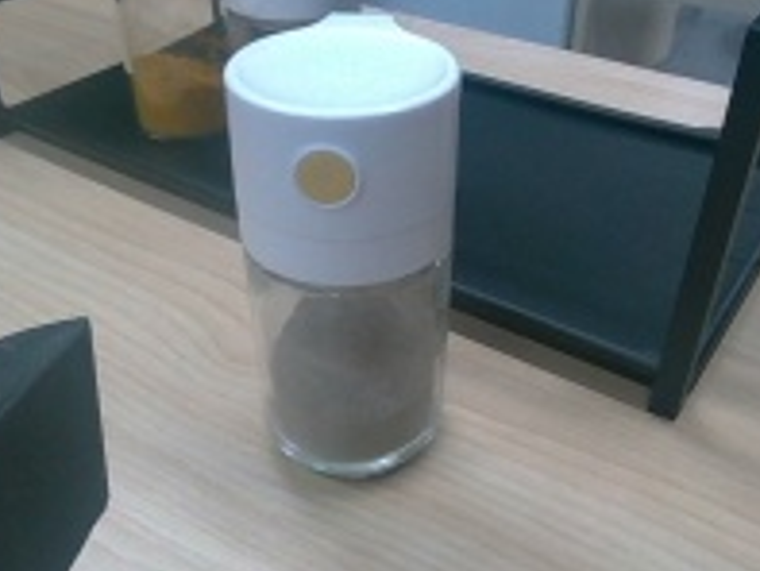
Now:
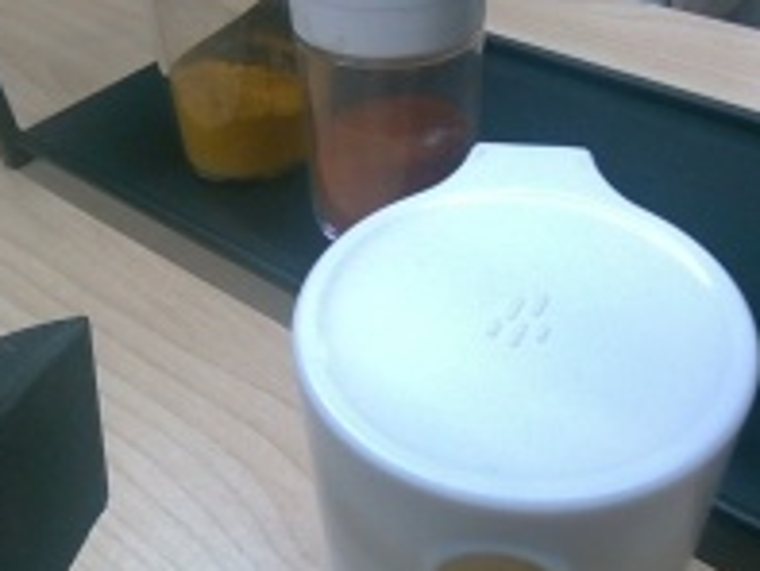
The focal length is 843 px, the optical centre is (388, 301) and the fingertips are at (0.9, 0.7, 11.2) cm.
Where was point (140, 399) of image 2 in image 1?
[104, 275]
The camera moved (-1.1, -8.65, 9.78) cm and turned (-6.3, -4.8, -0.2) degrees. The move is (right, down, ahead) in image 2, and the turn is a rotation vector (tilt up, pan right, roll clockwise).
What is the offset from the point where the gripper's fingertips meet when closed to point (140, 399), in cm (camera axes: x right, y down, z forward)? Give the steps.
Match in image 1: (104, 275)
Lens distortion: small
Corrected for the turn = (104, 275) rotated by (6.3, 4.8, 0.2) degrees = (179, 182)
Disparity in y = 182 − 399 = -217 px
Pixels from centre = 182 − 301 = -119 px
Depth = (focal length × move down − pixels from centre × move ahead) ÷ disparity = (843 × (-8.65) − (-119) × 9.78) ÷ (-217) = (-7291.95 − (-1163.82)) ÷ (-217) = -6128.13 ÷ (-217) = 28.2 cm
Right of the camera = (x − centre x) × depth ÷ focal length = (140 − 388) × 28.2 ÷ 843 = -8.3 cm
Down from the camera = (y − centre y) × depth ÷ focal length = (399 − 301) × 28.2 ÷ 843 = 3.3 cm
Offset = (right, down, depth) − fingertips = (-8.3, 3.3, 28.2) − (0.9, 0.7, 11.2) = (-9.2, 2.6, 17.0) cm
Is that point where the fingertips would close? no
